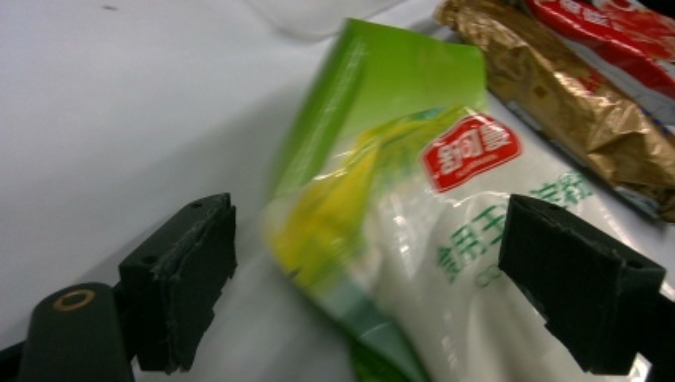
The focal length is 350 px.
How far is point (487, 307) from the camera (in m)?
0.089
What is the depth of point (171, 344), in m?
0.061
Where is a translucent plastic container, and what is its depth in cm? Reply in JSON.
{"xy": [311, 19], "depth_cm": 17.4}
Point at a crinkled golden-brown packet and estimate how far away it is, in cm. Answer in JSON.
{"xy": [554, 91], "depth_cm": 18.1}
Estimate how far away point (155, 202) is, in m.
0.108
